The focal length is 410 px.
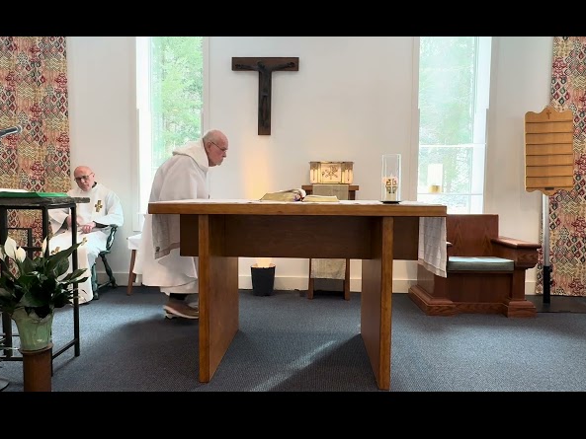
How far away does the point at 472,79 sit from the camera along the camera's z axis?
4569mm

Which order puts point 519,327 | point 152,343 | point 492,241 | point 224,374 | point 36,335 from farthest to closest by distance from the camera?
point 492,241 → point 519,327 → point 152,343 → point 224,374 → point 36,335

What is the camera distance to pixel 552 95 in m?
4.25

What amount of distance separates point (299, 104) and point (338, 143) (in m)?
0.60

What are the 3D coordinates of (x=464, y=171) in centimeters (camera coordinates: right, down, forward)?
(195, -55, 466)

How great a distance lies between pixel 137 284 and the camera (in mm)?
4564

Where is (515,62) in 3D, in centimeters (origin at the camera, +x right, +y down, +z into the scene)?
(233, -165, 431)

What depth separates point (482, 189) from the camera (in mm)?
4470

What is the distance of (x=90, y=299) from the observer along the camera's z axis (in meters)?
3.61

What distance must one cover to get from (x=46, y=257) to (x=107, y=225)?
2339mm

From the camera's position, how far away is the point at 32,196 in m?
2.18

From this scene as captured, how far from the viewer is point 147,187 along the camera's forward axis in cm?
473

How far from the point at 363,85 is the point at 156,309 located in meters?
3.08

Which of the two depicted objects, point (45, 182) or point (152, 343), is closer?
point (152, 343)

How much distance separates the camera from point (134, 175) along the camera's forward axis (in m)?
4.51

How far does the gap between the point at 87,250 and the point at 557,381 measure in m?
3.72

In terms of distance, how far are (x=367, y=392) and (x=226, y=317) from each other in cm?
106

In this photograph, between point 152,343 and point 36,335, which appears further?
point 152,343

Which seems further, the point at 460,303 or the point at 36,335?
the point at 460,303

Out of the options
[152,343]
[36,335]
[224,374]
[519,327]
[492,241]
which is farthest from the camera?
[492,241]

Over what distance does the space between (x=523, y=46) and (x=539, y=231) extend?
194 centimetres

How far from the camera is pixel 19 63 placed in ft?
14.2

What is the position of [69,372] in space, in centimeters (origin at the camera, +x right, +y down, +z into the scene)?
(-129, 89, 234)
